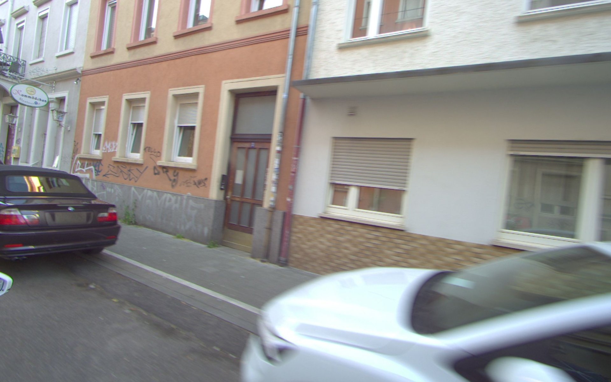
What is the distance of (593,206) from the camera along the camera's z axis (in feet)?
13.0

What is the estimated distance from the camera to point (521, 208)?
178 inches

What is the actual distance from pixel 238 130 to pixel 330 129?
8.43 ft

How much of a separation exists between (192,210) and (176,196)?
668mm

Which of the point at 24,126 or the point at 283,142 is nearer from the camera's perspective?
the point at 283,142

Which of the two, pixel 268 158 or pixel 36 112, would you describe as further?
pixel 36 112

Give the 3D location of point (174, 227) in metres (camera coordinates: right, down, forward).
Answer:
(-3.26, 0.66, 7.74)

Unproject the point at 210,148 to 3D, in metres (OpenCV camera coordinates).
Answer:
(-2.29, -1.16, 7.44)

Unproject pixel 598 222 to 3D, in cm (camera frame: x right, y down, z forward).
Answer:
(366, 28, 394)

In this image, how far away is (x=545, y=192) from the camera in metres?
4.47

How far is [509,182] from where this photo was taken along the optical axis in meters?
4.44

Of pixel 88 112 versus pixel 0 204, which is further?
pixel 88 112

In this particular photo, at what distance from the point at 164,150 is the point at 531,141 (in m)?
8.01

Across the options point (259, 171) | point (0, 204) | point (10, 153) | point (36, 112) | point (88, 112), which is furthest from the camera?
point (10, 153)

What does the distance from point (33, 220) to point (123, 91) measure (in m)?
6.73

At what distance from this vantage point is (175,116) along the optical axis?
844cm

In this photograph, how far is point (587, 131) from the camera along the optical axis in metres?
3.97

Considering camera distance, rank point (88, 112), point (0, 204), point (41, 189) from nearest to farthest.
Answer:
1. point (0, 204)
2. point (41, 189)
3. point (88, 112)

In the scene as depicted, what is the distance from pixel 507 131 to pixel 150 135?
836 centimetres

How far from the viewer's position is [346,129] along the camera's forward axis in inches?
222

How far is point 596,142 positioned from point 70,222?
703cm

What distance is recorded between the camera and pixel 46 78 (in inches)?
482

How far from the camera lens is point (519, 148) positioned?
434cm
